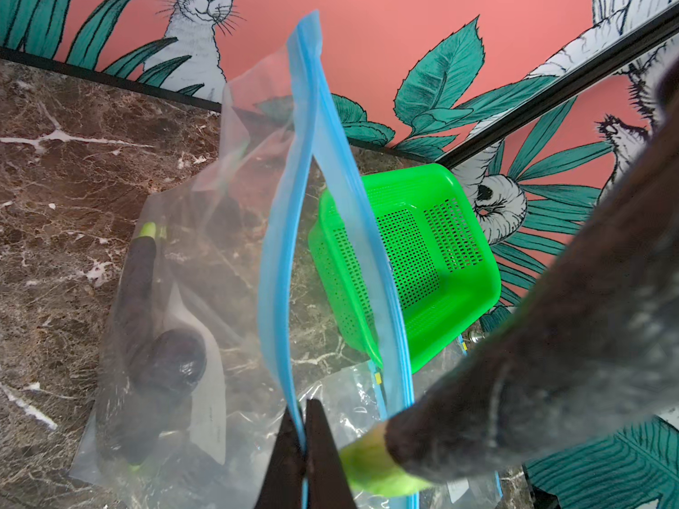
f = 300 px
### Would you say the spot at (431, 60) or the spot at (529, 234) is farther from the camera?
My answer is the spot at (529, 234).

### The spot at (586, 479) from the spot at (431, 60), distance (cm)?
Just about 78.4 centimetres.

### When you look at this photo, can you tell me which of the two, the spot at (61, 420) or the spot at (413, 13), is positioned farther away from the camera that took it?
The spot at (413, 13), it's more distant.

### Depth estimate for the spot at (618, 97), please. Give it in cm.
62.0 centimetres, roughly.

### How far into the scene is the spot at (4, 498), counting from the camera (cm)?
Roughly 22.8 centimetres from the viewpoint.

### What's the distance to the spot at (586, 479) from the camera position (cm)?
Approximately 64.7 centimetres.

